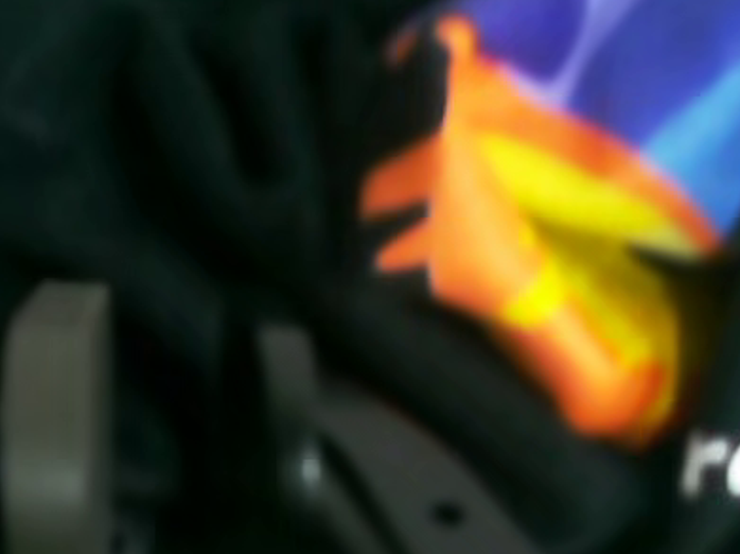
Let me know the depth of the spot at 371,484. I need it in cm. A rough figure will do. Maybe 9 centimetres.
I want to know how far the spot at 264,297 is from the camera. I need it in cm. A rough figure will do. It's 13 centimetres away.
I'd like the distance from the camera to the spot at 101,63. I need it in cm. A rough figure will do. Estimated at 13 centimetres.
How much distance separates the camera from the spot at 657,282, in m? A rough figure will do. Close to 0.13 metres.
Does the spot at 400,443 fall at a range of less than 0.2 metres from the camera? Yep
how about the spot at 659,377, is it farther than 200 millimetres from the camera Nope
